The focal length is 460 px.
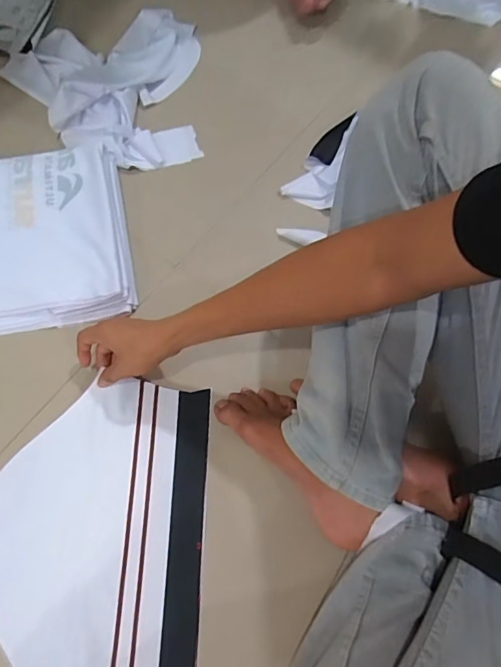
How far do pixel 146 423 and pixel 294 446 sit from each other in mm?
205

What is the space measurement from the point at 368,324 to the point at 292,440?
0.145 metres

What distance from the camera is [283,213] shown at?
741mm

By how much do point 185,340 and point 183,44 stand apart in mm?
637

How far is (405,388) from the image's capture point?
474 millimetres

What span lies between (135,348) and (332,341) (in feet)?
0.717

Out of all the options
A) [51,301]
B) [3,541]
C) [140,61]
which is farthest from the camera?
[140,61]

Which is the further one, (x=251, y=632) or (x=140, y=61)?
(x=140, y=61)

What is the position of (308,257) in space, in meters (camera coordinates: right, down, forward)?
(0.051, -0.069, 0.440)

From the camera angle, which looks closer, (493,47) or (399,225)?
(399,225)

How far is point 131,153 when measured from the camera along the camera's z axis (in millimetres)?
757

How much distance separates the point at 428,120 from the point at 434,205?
0.101m

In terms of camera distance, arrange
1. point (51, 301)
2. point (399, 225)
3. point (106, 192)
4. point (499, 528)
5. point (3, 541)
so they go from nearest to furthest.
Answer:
1. point (399, 225)
2. point (499, 528)
3. point (3, 541)
4. point (51, 301)
5. point (106, 192)

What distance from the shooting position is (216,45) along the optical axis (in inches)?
34.78

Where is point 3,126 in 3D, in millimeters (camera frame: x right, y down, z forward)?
(-423, -353, 779)

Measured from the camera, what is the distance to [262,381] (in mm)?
625

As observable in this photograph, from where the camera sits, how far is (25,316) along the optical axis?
61.6 cm

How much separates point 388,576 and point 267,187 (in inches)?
22.54

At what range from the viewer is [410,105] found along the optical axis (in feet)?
1.466

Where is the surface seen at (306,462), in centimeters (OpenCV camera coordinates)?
(5.8, 13.6, 48.4)

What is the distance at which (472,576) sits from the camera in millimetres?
428

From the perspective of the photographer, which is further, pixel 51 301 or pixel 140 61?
pixel 140 61

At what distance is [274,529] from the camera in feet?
1.845
